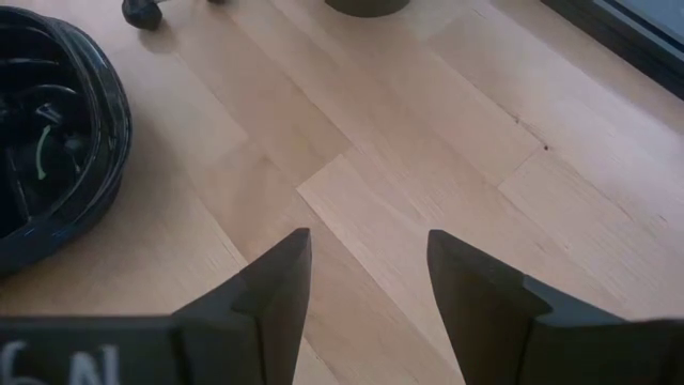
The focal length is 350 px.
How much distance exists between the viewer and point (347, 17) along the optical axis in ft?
0.861

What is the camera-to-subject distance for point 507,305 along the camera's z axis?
6.3 centimetres

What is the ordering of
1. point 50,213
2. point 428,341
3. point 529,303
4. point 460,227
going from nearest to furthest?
point 529,303
point 50,213
point 428,341
point 460,227

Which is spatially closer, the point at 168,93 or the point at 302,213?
the point at 302,213

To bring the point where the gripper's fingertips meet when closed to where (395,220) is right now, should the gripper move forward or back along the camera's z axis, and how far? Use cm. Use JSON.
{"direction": "forward", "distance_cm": 9.6}

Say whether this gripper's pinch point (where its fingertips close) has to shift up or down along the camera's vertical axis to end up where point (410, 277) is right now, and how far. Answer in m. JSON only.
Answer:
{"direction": "down", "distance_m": 0.028}

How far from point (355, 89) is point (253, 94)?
6.9 cm

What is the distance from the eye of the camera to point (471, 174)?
8.53 inches

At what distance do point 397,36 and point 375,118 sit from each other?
73 millimetres

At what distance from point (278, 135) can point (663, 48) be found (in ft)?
0.876

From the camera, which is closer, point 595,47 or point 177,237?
point 177,237

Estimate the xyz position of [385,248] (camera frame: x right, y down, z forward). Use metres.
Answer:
(0.025, 0.032, 0.200)

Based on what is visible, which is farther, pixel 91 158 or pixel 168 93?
pixel 168 93

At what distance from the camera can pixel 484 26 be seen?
26.1 cm

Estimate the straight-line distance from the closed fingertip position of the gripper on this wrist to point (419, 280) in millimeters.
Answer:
95

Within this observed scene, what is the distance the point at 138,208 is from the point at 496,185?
0.218m

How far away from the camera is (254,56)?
0.249 meters

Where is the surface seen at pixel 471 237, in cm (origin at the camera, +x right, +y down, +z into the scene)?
(7.5, 2.6, 20.2)

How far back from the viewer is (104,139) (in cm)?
16.8

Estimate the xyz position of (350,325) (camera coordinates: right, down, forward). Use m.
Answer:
(0.004, 0.070, 0.185)

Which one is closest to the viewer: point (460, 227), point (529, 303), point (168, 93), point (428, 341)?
point (529, 303)

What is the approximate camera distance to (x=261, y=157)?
220 millimetres

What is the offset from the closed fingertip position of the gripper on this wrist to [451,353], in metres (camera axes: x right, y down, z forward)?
(0.046, 0.065, 0.071)

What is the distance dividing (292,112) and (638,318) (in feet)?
0.767

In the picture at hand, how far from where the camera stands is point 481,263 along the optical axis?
0.258ft

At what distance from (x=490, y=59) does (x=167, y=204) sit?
0.784 ft

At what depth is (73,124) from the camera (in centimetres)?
21.3
